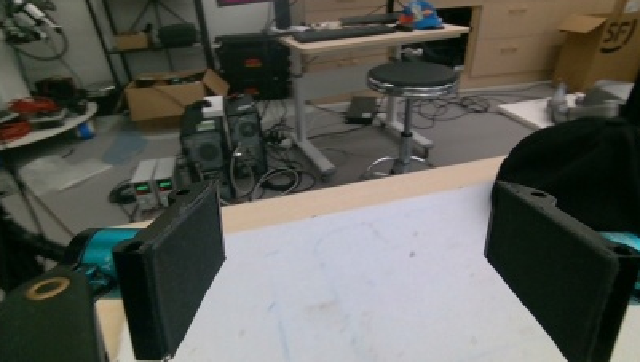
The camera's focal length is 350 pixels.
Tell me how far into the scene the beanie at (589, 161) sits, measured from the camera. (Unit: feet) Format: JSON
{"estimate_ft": 1.1}
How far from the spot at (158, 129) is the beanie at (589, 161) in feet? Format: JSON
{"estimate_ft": 8.1}
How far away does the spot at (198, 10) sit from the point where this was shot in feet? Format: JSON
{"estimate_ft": 8.2}
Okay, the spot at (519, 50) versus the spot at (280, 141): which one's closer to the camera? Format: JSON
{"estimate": "spot at (280, 141)"}
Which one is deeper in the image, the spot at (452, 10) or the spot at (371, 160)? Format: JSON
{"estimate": "spot at (452, 10)"}
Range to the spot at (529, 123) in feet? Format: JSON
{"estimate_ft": 6.9}
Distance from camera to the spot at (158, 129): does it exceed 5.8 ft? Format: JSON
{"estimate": true}
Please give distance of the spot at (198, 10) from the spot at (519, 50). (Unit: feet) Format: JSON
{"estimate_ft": 8.0}
